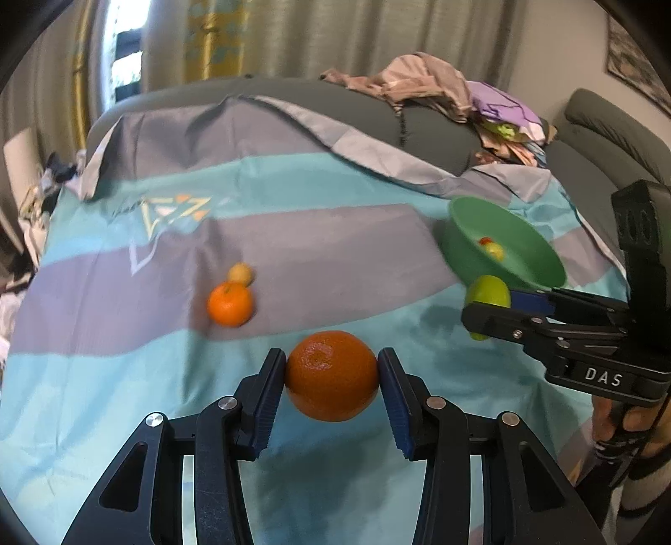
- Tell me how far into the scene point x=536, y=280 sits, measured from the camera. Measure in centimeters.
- 32.3 cm.
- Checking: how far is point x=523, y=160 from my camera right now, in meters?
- 0.566 m.
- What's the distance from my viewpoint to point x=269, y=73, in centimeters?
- 67.2 cm.
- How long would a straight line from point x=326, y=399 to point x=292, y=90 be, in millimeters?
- 586 mm.
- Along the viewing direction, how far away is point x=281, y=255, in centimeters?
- 29.8 cm.
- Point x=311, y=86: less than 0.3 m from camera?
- No.
